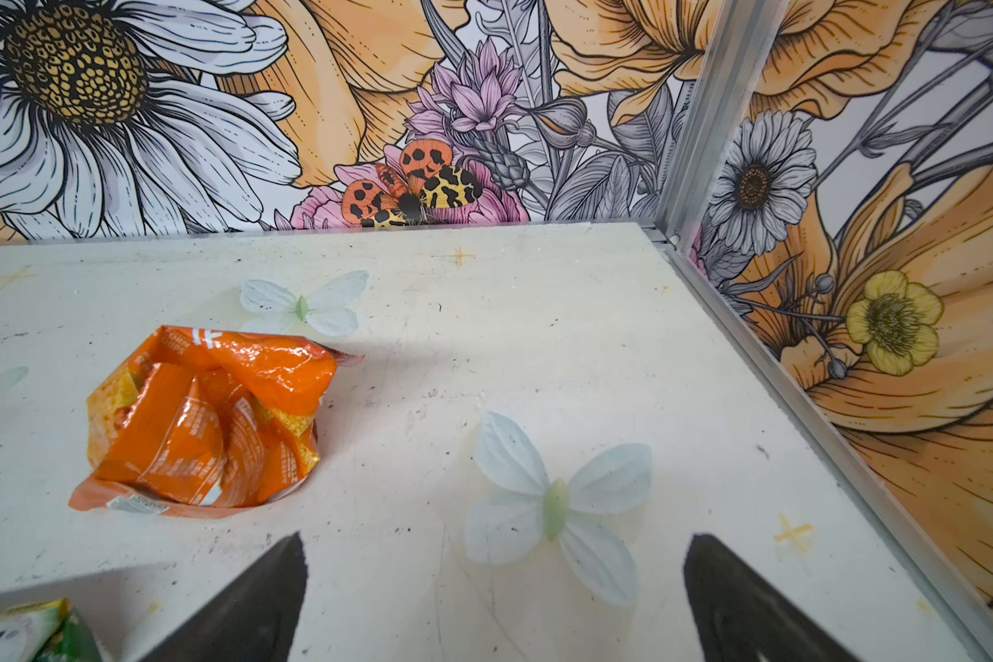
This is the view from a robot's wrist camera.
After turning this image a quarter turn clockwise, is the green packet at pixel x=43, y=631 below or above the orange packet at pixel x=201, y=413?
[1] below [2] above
[2] above
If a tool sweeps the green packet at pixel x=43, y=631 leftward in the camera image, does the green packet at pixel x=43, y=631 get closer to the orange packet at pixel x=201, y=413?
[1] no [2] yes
[1] no
